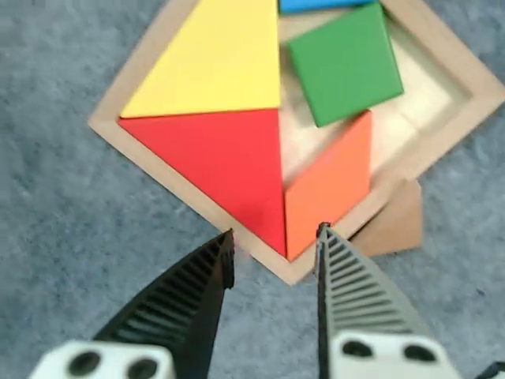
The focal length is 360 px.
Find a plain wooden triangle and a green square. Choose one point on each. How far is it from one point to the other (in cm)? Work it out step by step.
Plain wooden triangle: pixel (395, 230), depth ≈ 15.8 cm
Green square: pixel (344, 62), depth ≈ 13.5 cm
Offset in the image plane ≈ 7.2 cm
Depth offset = 15.8 - 13.5 = 2.3 cm
Total distance = √(offset in the image plane² + depth offset²) = √(7.2² + 2.3²) = 7.6 cm
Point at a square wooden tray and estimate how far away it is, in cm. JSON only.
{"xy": [453, 92], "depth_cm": 13.9}
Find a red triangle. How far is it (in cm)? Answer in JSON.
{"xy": [226, 153], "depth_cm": 15.2}
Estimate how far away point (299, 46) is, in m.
0.135
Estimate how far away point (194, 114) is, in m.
0.148
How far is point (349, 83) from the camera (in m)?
0.137
